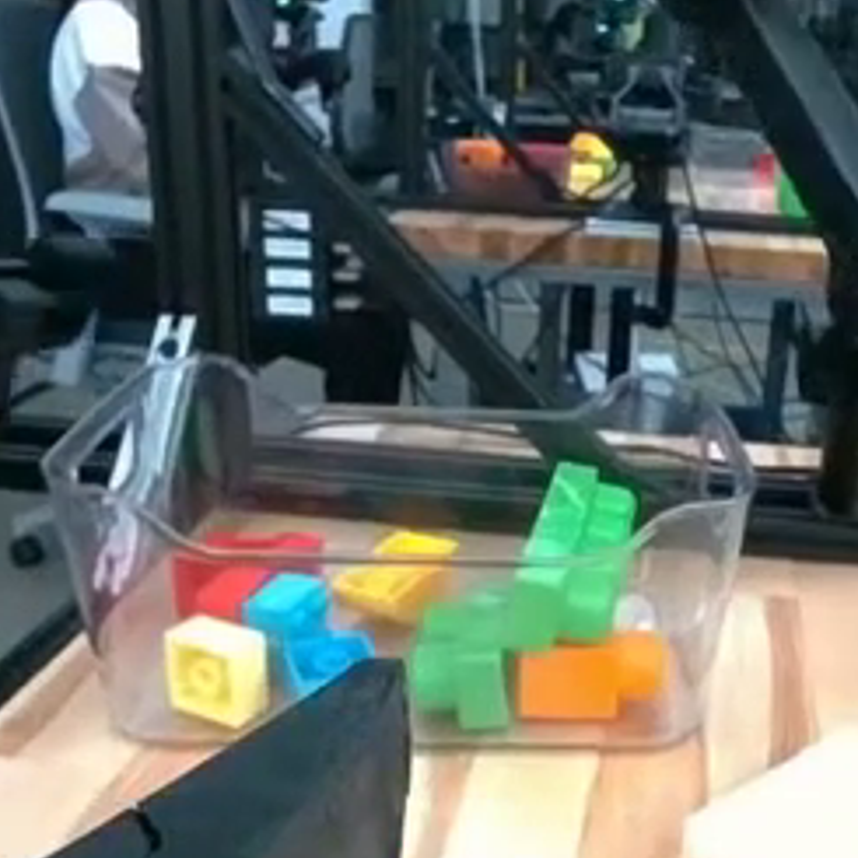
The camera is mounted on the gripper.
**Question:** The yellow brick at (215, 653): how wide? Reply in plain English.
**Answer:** For the yellow brick at (215, 653), the width is 3.6 centimetres.

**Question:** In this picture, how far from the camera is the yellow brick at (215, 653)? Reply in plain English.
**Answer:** The yellow brick at (215, 653) appears at a camera distance of 40.7 centimetres.

